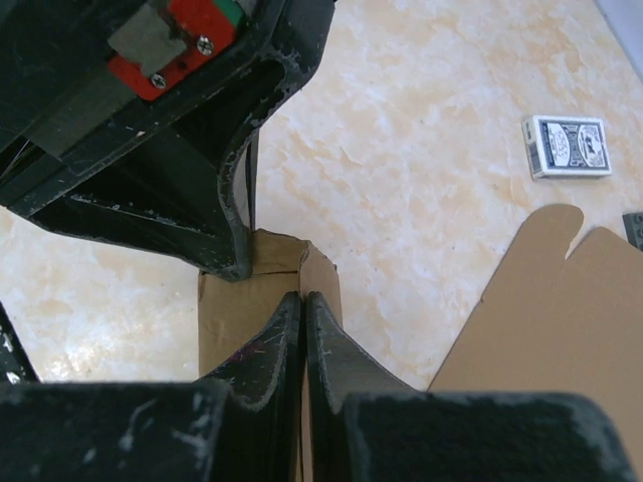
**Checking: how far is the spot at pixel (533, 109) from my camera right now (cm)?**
47.9 centimetres.

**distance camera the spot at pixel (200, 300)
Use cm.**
18.3 centimetres.

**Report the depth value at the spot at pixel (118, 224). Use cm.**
13.9 centimetres.

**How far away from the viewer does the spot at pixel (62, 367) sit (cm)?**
32.0 centimetres.

